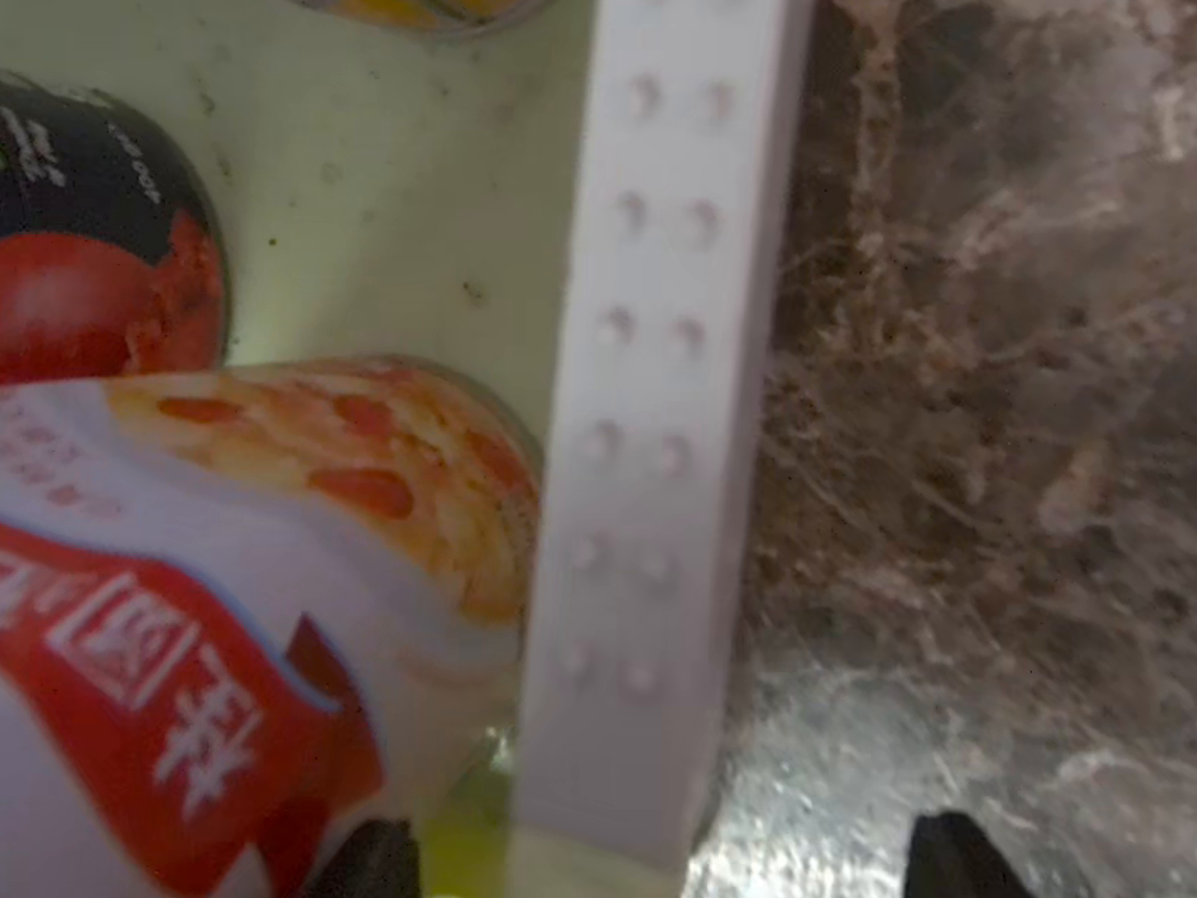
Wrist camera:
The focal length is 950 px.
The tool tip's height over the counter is 2 in.
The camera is 5 in above the counter.
